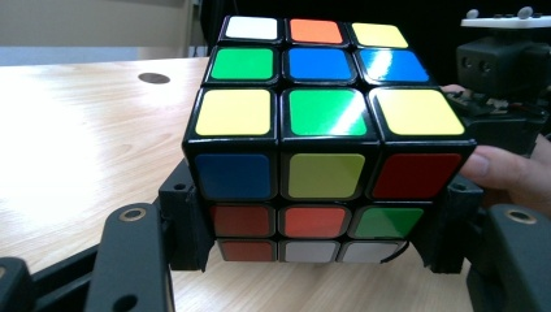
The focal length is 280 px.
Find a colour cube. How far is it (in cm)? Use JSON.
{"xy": [328, 146], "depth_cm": 6.5}
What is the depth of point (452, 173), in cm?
7.0
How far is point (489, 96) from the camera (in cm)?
18.1
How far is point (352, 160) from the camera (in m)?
0.067
